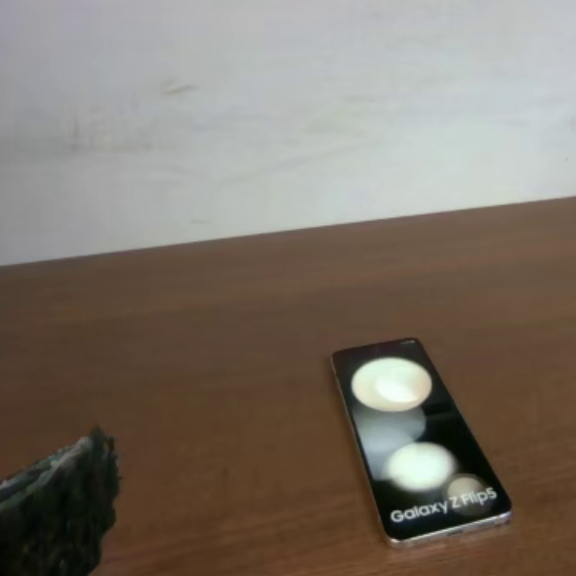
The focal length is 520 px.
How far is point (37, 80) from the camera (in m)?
0.500
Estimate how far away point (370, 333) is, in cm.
43.4
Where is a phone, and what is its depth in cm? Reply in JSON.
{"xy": [436, 487], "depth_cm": 29.0}
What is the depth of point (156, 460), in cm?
32.3
